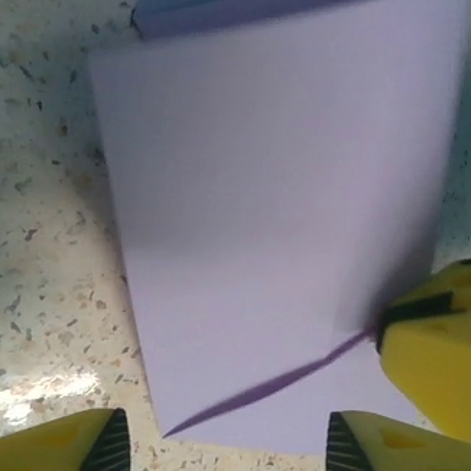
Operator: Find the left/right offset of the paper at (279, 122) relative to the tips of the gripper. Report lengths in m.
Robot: right: 0.012
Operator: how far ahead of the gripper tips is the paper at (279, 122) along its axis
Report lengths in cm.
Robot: 6.4
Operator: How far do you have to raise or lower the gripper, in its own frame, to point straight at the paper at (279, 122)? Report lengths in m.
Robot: up: 0.035
